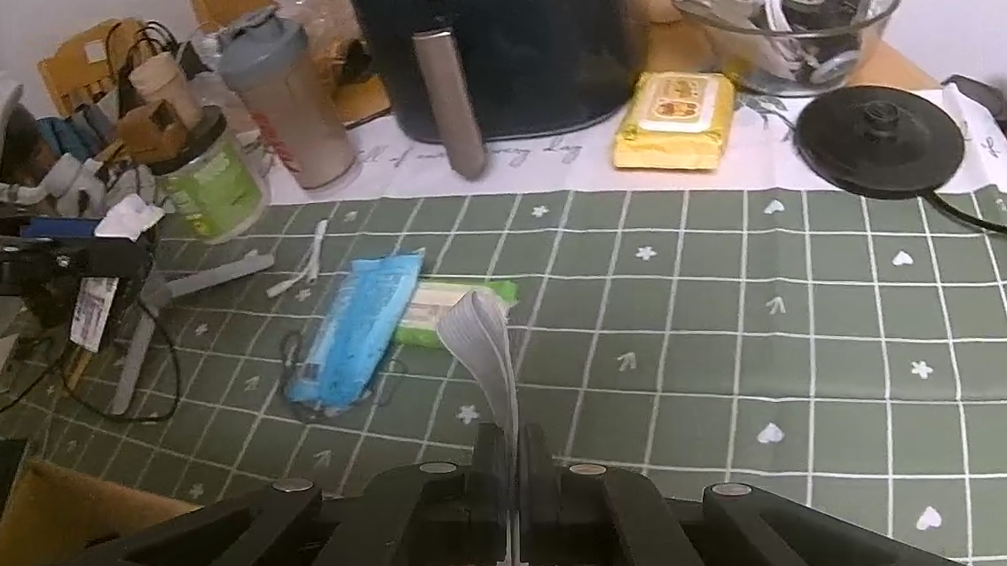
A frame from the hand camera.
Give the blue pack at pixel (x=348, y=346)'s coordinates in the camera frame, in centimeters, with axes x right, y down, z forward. (-11.4, 4.6, 46.4)
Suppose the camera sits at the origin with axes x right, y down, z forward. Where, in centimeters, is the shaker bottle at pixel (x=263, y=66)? (-21.7, -19.1, 54.4)
